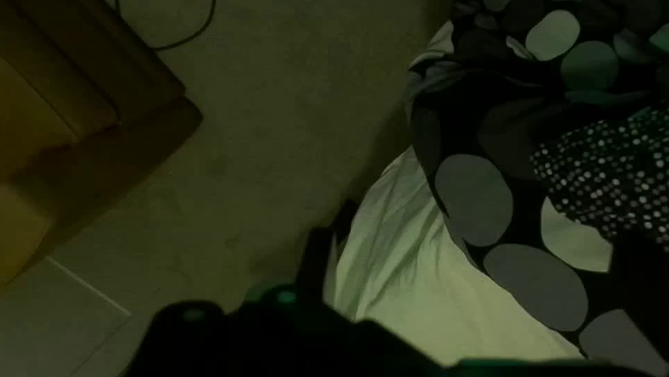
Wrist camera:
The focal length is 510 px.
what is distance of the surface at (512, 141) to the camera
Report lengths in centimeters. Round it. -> 46 cm
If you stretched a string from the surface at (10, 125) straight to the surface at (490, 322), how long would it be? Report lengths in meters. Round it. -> 1.15 m
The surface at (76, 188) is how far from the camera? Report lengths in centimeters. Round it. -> 108 cm
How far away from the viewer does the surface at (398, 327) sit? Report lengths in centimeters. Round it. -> 67 cm
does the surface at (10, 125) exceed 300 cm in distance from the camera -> No
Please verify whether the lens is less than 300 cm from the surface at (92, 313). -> Yes
